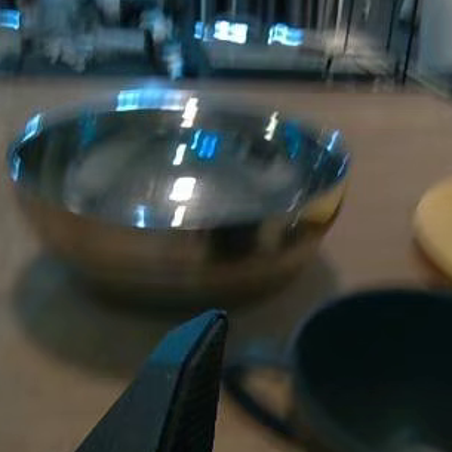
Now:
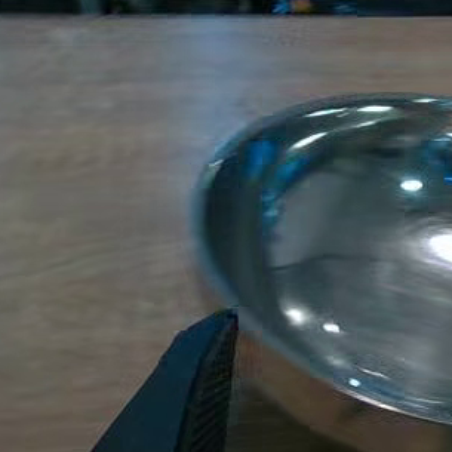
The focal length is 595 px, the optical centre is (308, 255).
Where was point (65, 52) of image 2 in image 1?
out of view
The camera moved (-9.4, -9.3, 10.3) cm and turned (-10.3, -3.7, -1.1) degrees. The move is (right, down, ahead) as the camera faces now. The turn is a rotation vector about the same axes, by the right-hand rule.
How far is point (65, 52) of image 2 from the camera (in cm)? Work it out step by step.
Match in image 1: out of view, so can't triangulate
Depth by eye ≈ 39.6 cm
